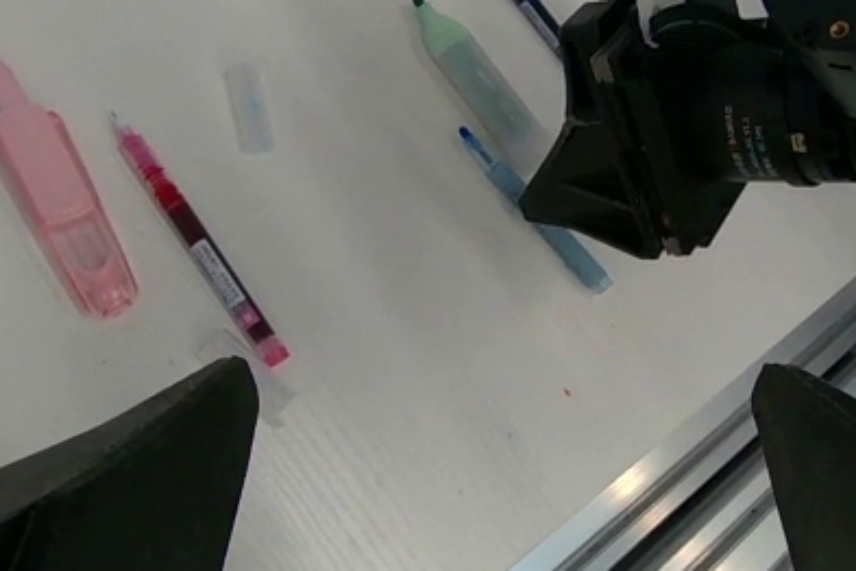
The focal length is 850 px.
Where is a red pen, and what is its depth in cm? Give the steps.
Position in the image: (136, 147)
Opposite edges: (111, 114), (280, 363)
Size in pixels = √((280 − 111)² + (363 − 114)²) = 301 px
Physical size ≈ 12.4 cm
Distance = focal length × physical size ÷ size in pixels = 850 × 12.4 ÷ 301 = 35.0 cm
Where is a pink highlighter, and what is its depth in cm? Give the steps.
Position in the image: (53, 190)
Opposite edges: (15, 197), (83, 163)
Size in pixels = √((83 − 15)² + (197 − 163)²) = 76 px
Physical size ≈ 2.7 cm
Distance = focal length × physical size ÷ size in pixels = 850 × 2.7 ÷ 76 = 30.2 cm
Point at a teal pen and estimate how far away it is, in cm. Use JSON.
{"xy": [508, 181], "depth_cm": 41.3}
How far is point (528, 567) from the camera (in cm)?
36.9
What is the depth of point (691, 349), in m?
0.440
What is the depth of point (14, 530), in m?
0.080
